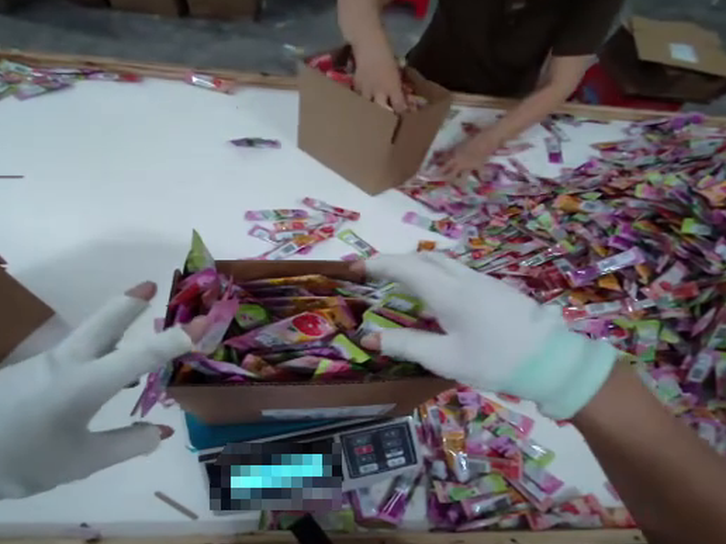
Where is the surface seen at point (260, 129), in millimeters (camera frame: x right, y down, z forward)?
(-216, -388, 974)

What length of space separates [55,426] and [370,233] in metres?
0.72

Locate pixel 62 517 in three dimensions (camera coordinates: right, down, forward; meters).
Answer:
(-0.384, 0.417, 0.507)

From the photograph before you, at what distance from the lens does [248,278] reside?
0.39 meters

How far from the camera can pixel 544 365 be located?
0.726 feet

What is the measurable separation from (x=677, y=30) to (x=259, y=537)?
6.534 feet

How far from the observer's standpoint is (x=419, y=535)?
51.6cm

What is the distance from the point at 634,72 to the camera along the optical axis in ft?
4.93

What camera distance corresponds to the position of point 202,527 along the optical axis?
1.635ft

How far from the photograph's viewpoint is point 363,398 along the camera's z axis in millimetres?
424

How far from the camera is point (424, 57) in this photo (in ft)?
3.78

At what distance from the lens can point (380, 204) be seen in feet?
3.04

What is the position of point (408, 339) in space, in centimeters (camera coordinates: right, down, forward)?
(2.6, 5.3, 26.1)

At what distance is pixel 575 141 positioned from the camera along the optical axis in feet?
3.83
